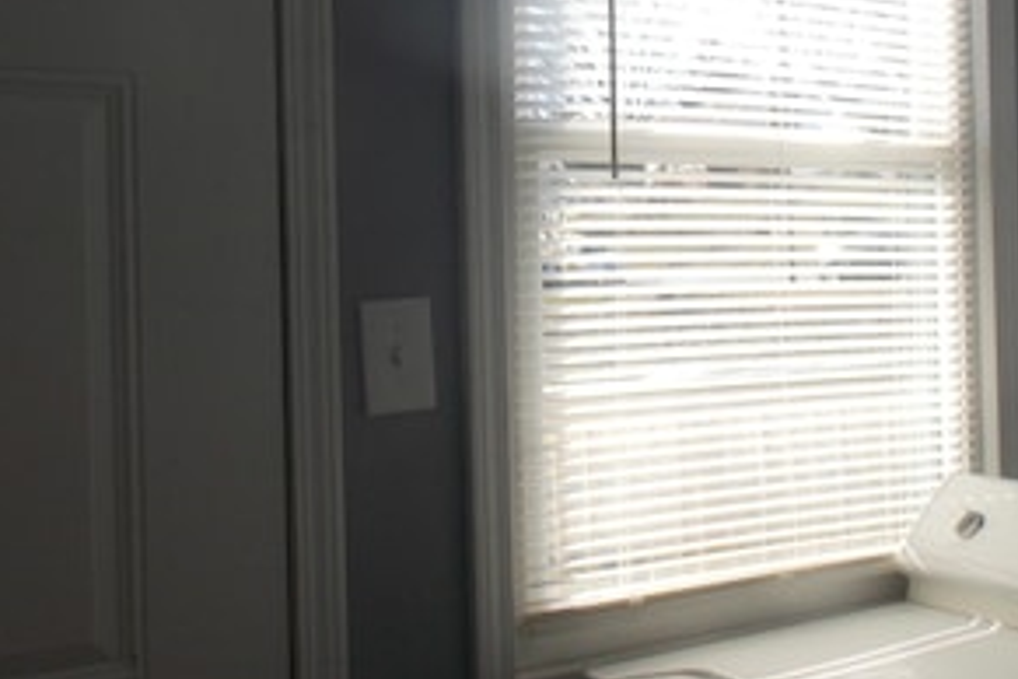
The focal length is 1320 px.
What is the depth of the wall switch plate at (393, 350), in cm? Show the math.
Edge pixels: (395, 298), (401, 415)
Actual size ≈ 14.6 cm
Size in pixels = √((401 - 395)² + (415 - 298)²) = 117 px
Distance = focal length · actual size / size in pixels = 1320 · 14.6 / 117 = 164.7 cm
